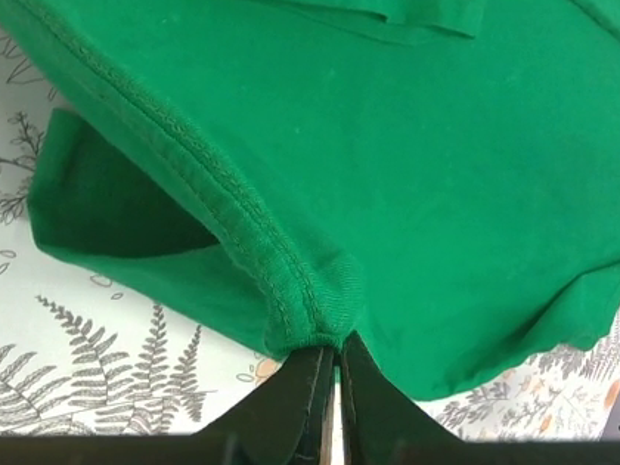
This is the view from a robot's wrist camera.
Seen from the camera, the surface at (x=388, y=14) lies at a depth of 25.8 cm.
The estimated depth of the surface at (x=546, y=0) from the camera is 34.5 cm.
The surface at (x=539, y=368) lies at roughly 50.3 cm from the camera.
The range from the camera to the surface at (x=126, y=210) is 20.8 cm.
